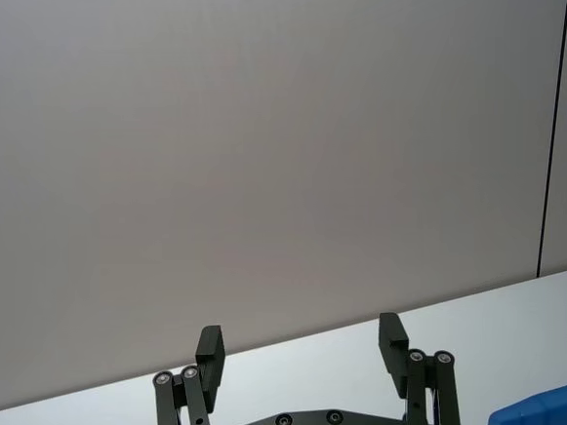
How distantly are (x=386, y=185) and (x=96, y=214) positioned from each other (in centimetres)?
34.8

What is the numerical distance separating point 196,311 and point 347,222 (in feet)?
0.755

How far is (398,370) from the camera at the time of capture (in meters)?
0.161

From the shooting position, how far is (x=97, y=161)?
0.417 m

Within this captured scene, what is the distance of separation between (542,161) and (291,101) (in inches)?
13.77

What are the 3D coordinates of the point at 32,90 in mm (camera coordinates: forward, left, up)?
(381, 251, 122)

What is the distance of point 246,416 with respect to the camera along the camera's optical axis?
1.472 feet

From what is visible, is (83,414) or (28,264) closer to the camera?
(28,264)

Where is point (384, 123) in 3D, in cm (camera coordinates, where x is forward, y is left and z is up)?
(44.8, -12.0, 10.5)

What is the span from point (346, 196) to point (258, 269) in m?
0.147

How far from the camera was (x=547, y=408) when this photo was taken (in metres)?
0.322

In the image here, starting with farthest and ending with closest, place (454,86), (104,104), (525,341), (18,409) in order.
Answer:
(18,409) > (525,341) > (454,86) > (104,104)

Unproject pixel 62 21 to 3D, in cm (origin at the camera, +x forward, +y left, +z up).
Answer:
(36.2, 21.1, 18.2)

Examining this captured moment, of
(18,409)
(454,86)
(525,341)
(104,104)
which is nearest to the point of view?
(104,104)

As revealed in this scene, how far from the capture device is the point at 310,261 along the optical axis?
1.666 ft

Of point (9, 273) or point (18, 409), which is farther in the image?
point (18, 409)

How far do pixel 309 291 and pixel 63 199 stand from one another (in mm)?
321

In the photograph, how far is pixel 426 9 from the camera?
0.406 m

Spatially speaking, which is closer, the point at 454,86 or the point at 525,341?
the point at 454,86

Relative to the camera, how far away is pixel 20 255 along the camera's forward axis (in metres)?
0.447

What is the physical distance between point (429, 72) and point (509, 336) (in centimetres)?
34.6

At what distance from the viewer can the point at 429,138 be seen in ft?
1.526

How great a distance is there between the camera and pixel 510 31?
0.428m
